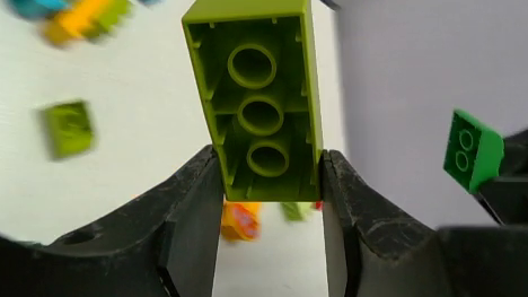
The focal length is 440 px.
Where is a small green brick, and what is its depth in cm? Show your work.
Position in the image: (68, 120)
Edges: (63, 104), (76, 154)
Apparent size = sqrt((76 - 63)^2 + (154 - 104)^2) = 52 px
True size ≈ 4.5 cm
Distance = focal length * true size / apparent size = 440 * 4.5 / 52 = 38.1 cm
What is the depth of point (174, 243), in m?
0.083
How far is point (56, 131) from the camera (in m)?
0.376
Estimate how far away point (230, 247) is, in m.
0.537
